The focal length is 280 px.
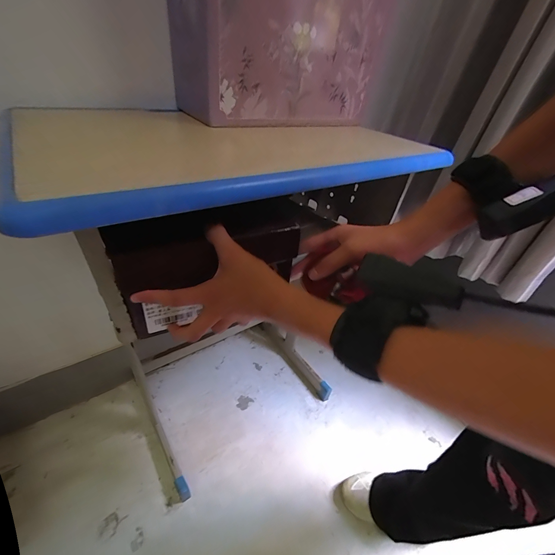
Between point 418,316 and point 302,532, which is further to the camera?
point 302,532

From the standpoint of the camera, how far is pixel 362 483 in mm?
668

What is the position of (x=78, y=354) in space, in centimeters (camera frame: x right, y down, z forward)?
(-53.1, 20.4, 70.8)

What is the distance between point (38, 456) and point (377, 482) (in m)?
0.84

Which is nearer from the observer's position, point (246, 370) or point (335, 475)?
point (335, 475)

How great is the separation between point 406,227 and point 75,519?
0.86 metres

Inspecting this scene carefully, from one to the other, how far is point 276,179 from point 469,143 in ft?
1.90

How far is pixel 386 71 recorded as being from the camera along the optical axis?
2.727ft

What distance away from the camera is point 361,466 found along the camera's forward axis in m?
0.73

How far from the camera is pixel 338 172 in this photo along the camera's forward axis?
339mm

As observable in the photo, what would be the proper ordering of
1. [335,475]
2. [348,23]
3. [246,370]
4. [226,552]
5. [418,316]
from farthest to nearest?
[246,370], [335,475], [226,552], [348,23], [418,316]

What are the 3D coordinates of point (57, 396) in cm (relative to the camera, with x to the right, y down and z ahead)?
(-62.7, 34.0, 75.0)

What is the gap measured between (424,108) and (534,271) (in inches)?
18.10

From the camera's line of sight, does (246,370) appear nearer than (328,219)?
No

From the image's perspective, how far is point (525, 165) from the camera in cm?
27.9

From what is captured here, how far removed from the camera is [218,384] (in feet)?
2.90

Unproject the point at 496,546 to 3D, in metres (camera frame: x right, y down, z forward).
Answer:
(0.363, 0.447, 0.468)

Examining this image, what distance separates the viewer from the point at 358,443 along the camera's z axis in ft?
2.56

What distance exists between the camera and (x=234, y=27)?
386 mm

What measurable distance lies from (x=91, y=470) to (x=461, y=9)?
1349mm

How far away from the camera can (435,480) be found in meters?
0.57

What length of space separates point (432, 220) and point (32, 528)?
932 millimetres

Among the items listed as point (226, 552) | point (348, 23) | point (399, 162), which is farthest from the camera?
point (226, 552)
